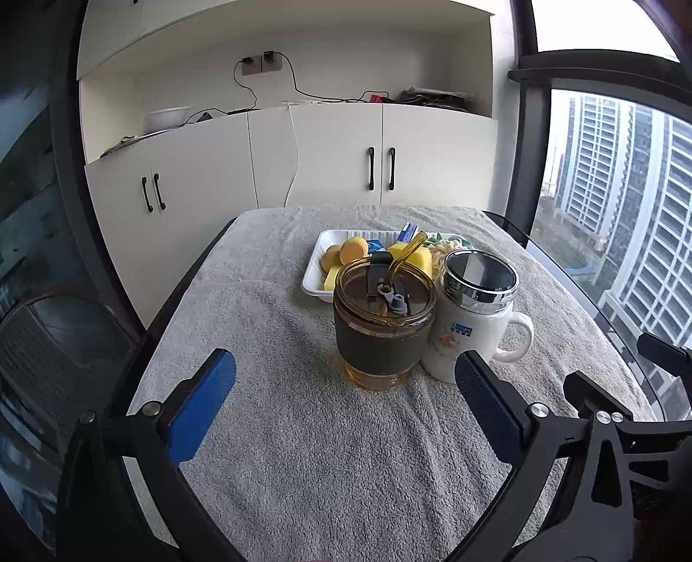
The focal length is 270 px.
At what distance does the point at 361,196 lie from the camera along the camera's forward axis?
0.777m

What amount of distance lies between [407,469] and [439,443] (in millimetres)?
39

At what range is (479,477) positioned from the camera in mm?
161

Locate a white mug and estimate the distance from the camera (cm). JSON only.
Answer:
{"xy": [473, 320], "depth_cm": 20.4}

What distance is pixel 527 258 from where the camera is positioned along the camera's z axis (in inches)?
18.19

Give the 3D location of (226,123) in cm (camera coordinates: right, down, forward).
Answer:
(-33.8, -44.2, 62.8)

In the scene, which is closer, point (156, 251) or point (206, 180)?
point (206, 180)

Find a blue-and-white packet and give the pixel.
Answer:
[406, 233]

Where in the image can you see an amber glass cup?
[382,320]

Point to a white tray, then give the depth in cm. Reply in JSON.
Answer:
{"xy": [312, 269], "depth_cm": 38.8}

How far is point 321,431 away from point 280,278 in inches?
10.28

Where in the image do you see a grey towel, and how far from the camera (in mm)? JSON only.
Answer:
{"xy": [302, 432], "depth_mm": 213}

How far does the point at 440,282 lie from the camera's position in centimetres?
23.5

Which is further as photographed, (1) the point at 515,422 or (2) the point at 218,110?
(2) the point at 218,110

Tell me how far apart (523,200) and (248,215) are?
85.3 cm

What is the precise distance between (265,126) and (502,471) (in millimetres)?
853

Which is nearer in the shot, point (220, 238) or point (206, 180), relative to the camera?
point (220, 238)

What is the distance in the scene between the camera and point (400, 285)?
22.7 centimetres

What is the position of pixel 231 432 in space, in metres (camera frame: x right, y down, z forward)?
(-0.107, 0.149, 0.206)

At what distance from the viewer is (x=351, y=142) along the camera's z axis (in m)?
0.687

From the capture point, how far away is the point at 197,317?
1.115 ft

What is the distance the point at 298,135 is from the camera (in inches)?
26.33
